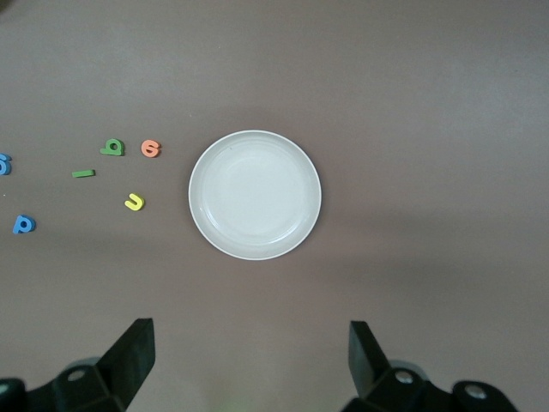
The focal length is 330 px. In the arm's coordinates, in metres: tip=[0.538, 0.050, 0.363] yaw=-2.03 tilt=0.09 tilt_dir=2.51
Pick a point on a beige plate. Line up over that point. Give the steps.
Beige plate: pixel (255, 195)
Going straight down, the gripper lands at: (271, 198)
Offset right in the picture: about -0.025 m
Offset up in the picture: about 0.005 m
Picture right, in the arm's axes = (cos(yaw), sin(yaw)) = (cos(-2.03), sin(-2.03)) = (-0.443, -0.896)
Picture up, in the arm's axes = (-sin(yaw), cos(yaw)) = (0.896, -0.443)
Move = offset right * picture right + offset up * picture up = -0.025 * (-0.443, -0.896) + 0.005 * (0.896, -0.443) = (0.016, 0.020) m
Goal = tip + move = (0.538, 0.050) + (0.016, 0.020) = (0.554, 0.070) m
Distance to move = sqrt(0.016^2 + 0.020^2) = 0.026 m
Lined up before moving (within 0.02 m)? 0.026 >= 0.02, so no
